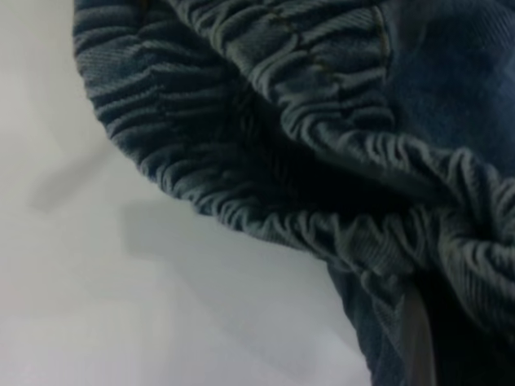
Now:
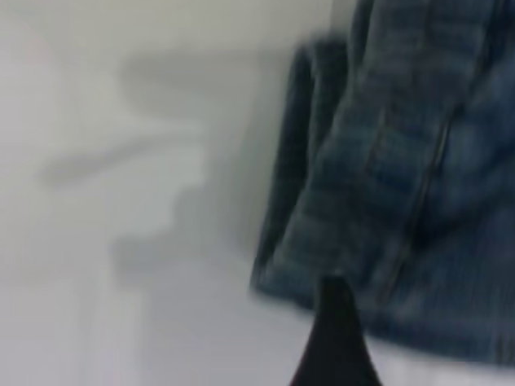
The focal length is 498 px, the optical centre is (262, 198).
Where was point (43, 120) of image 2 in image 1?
out of view
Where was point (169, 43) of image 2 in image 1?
out of view
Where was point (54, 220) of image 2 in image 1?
out of view
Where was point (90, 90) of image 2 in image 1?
out of view
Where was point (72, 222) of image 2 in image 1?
out of view
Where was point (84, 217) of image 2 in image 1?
out of view
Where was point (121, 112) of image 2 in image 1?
out of view
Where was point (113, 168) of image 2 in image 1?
out of view
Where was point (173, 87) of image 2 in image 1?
out of view
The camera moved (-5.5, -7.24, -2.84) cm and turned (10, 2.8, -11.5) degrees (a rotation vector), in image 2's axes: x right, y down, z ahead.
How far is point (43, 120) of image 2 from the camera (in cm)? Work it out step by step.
Match in image 1: out of view, so can't triangulate
Estimated depth ≈ 27.8 cm
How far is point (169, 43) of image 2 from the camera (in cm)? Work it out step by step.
Match in image 1: out of view, so can't triangulate
Estimated depth ≈ 28.4 cm
